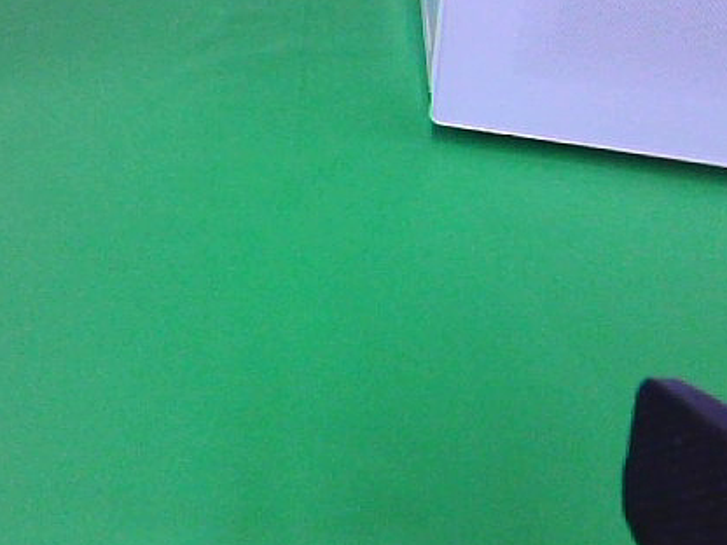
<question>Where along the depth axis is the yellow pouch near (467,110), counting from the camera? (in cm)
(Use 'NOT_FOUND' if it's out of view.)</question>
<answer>NOT_FOUND</answer>
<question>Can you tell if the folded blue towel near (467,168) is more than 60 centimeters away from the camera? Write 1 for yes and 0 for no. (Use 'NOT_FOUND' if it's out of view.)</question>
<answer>NOT_FOUND</answer>
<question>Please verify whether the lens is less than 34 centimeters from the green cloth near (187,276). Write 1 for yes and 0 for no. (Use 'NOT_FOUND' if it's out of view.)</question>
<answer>0</answer>
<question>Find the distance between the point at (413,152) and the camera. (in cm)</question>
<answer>Approximately 53.0 centimeters.</answer>
